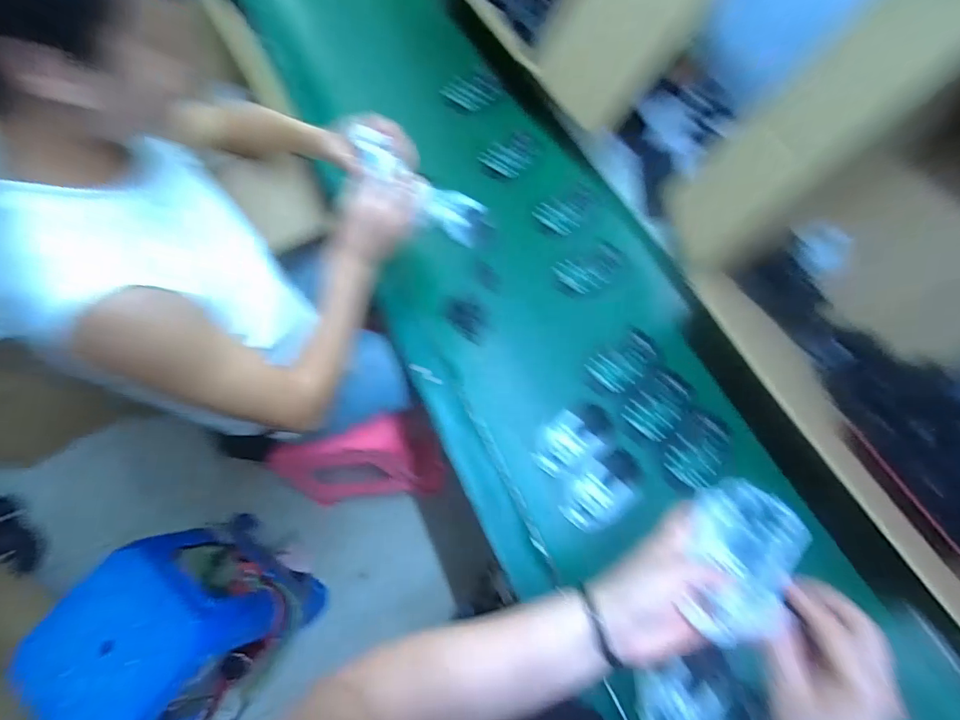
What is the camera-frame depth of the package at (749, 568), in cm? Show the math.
Edges: (732, 478), (732, 647)
Real size across the line of sight ≈ 13.2 cm
Apparent size = 647 - 478 = 169 px
Focal length ≈ 440 px
Distance = focal length * real size / apparent size = 440 * 13.2 / 169 = 34.4 cm
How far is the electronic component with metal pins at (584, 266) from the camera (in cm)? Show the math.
Edges: (556, 284), (624, 258)
Real size across the line of sight ≈ 11.8 cm
Apparent size = sqrt((624 - 556)^2 + (284 - 258)^2) = 73 px
Distance = focal length * real size / apparent size = 440 * 11.8 / 73 = 71.1 cm
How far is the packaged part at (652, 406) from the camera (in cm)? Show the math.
Edges: (684, 380), (632, 431)
Real size across the line of sight ≈ 10.2 cm
Apparent size = sqrt((684 - 632)^2 + (431 - 380)^2) = 73 px
Distance = focal length * real size / apparent size = 440 * 10.2 / 73 = 61.5 cm
